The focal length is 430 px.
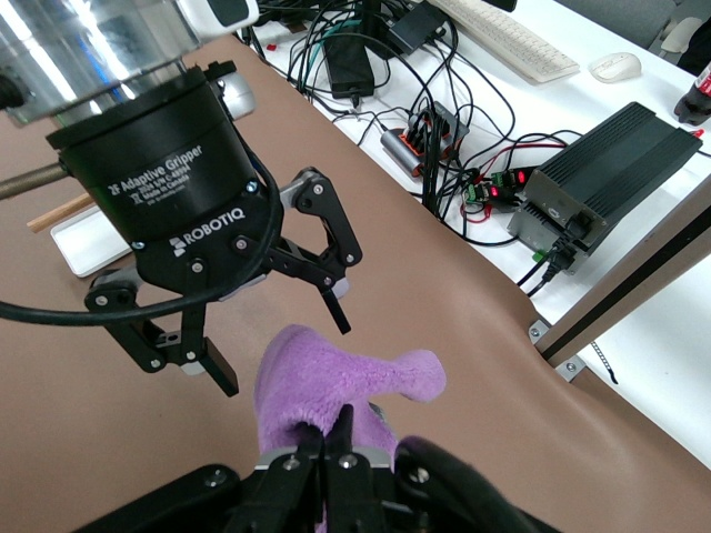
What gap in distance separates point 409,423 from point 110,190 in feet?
1.361

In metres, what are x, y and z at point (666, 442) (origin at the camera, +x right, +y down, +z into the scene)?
(0.362, 0.205, 0.501)

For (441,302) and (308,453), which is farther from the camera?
(441,302)

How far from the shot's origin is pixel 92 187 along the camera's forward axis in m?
0.191

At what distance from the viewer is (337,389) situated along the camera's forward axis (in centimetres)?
15.7

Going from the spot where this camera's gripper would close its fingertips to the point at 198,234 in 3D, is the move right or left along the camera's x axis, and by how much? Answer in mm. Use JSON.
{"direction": "left", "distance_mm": 67}

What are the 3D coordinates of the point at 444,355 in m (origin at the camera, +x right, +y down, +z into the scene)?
(0.110, 0.111, 0.544)

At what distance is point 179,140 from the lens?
19.0 centimetres

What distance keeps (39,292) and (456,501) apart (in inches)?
25.88

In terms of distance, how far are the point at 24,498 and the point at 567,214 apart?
71.4 cm

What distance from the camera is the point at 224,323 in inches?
22.04

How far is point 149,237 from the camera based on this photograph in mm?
204

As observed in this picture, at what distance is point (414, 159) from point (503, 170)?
0.157m

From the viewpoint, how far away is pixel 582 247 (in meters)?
0.579

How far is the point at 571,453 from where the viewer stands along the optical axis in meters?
0.489

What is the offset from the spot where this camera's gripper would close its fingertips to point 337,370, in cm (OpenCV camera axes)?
(0.3, -2.0, 0.2)

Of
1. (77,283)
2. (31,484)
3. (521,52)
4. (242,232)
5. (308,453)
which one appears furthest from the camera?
(521,52)

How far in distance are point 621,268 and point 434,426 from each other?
0.265 m

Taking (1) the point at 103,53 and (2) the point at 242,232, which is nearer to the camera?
(1) the point at 103,53

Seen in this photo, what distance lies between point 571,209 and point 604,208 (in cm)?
3.8

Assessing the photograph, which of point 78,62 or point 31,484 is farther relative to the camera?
point 31,484

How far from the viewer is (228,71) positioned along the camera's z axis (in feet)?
0.709

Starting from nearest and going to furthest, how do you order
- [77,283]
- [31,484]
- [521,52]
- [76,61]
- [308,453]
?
1. [308,453]
2. [76,61]
3. [31,484]
4. [77,283]
5. [521,52]

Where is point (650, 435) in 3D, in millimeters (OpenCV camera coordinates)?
(346, 198, 503)

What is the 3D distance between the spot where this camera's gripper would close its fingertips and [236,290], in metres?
0.087

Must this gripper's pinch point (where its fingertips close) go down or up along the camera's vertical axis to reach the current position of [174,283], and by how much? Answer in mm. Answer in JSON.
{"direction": "up", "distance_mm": 52}

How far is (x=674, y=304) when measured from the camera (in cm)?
60.0
